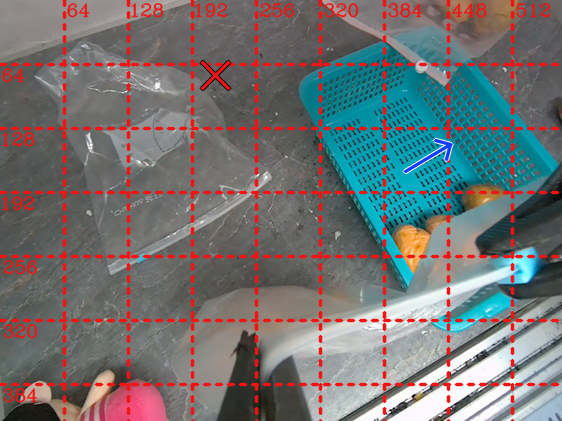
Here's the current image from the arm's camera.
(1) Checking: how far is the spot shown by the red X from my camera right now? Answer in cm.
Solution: 58.0cm
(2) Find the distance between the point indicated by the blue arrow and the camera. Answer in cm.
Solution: 57.0cm
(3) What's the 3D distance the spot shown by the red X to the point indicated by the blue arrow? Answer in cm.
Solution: 42.2cm
